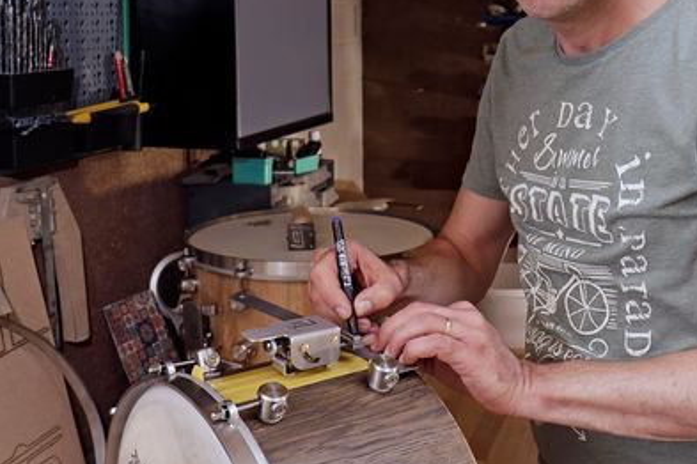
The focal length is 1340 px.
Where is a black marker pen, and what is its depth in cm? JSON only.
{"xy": [344, 271], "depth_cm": 145.1}
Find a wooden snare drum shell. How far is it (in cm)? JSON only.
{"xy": [275, 262], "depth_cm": 191.4}
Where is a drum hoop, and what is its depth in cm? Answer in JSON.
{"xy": [270, 264], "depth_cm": 191.3}
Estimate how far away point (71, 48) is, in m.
1.86
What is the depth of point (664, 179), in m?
1.37
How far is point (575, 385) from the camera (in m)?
1.30
